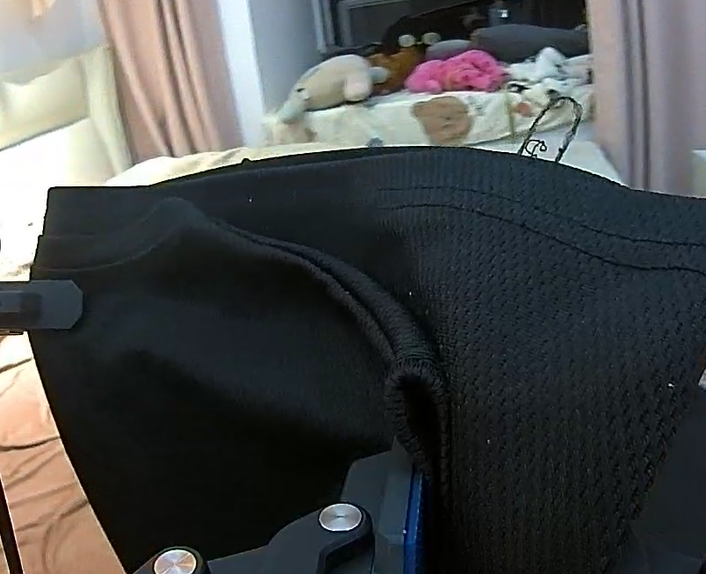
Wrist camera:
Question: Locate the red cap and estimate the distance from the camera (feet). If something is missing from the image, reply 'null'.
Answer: null

Question: Which is closer to the camera if you compare the surface at <277, 80> and the surface at <519, 272>?
Answer: the surface at <519, 272>

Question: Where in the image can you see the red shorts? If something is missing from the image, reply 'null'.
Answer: null

Question: i need the depth for the surface at <363, 73>
Answer: about 6.3 feet

Question: Find out if the small black knit garment seen at <460, 351> is farther than 0.54 feet from the camera
If something is missing from the image, reply 'null'.
Answer: nope

